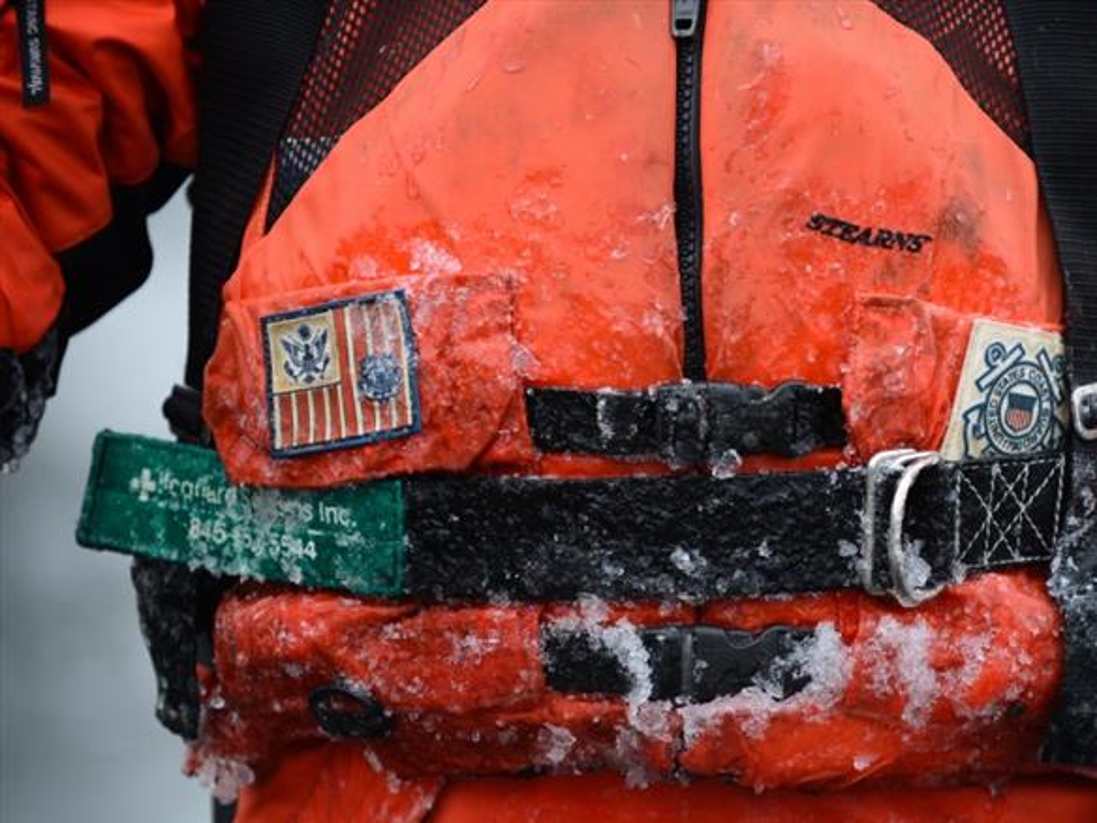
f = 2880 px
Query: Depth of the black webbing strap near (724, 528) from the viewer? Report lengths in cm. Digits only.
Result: 110.5
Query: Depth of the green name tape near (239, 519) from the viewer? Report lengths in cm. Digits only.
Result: 116.0
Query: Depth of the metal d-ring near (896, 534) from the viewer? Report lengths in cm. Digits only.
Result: 109.0
